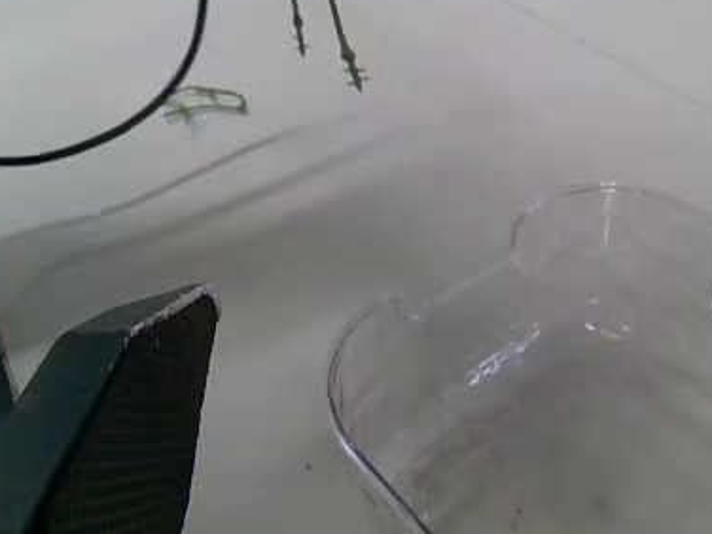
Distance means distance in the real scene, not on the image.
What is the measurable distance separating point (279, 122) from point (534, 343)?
225mm

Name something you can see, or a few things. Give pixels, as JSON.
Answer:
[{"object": "bare green stem", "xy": [343, 48]}]

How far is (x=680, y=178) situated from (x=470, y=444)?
188mm

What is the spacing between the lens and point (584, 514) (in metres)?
0.254

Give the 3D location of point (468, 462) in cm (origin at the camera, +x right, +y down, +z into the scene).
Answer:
(4.1, 7.2, 27.4)

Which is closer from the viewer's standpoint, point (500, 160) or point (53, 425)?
point (53, 425)

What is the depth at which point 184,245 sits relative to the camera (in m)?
0.385

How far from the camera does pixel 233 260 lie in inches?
14.69

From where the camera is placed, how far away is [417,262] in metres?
0.352

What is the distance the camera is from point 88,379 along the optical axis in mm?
69

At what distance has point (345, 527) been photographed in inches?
10.40

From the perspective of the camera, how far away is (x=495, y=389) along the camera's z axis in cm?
29.5

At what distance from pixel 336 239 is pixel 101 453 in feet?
1.014

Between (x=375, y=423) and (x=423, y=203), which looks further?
(x=423, y=203)

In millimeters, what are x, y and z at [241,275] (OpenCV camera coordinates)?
(-55, 4, 364)

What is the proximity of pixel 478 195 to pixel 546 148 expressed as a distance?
53 millimetres

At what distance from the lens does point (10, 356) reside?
13.81 inches

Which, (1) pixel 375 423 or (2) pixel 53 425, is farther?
(1) pixel 375 423
